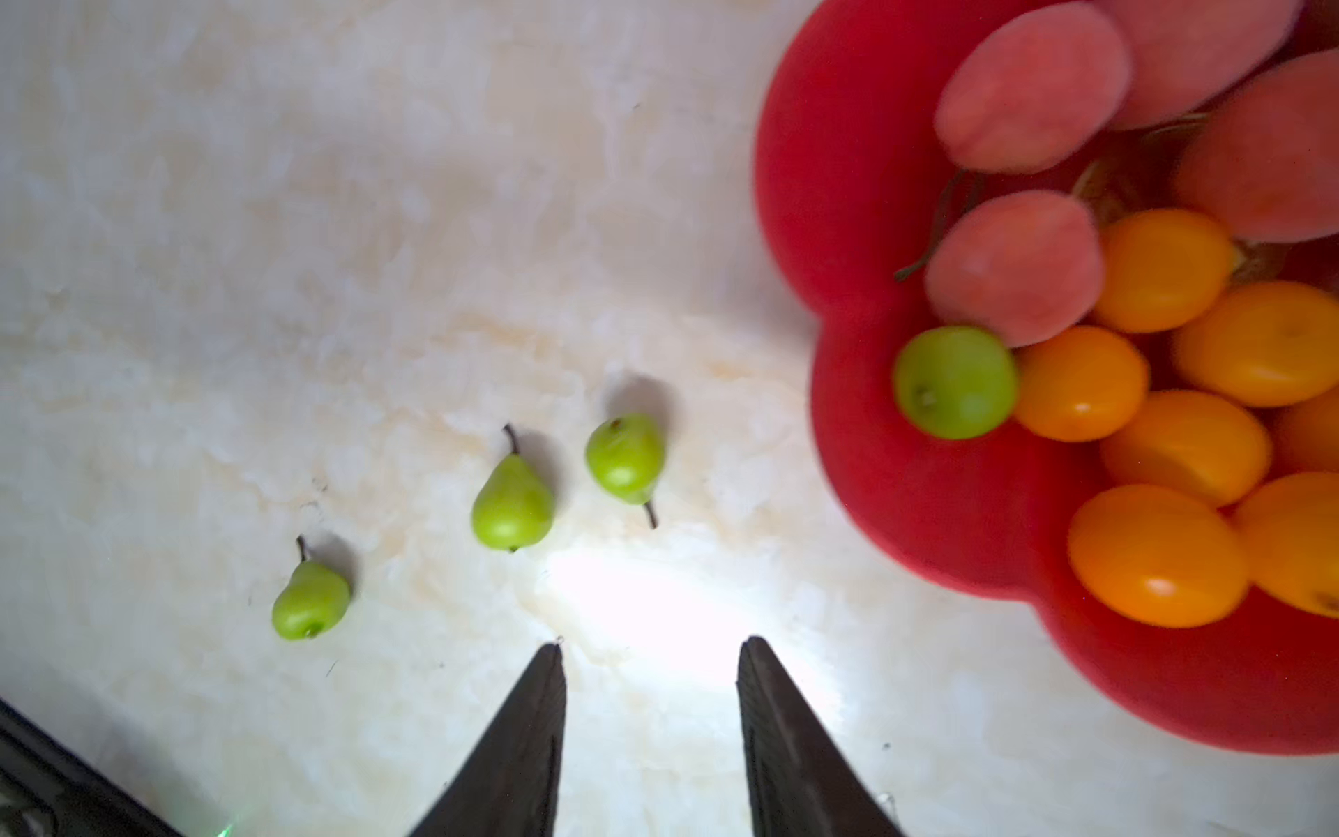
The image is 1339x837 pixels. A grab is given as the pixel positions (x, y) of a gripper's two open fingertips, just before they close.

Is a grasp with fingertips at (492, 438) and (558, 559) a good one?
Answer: Yes

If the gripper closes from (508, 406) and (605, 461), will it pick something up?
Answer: No

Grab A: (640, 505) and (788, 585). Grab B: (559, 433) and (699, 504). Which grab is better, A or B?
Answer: B

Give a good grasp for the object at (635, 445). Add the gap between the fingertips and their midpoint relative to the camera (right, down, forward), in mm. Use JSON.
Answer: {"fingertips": [[600, 393], [680, 510]], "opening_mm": 54, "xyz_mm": [-6, 20, 190]}

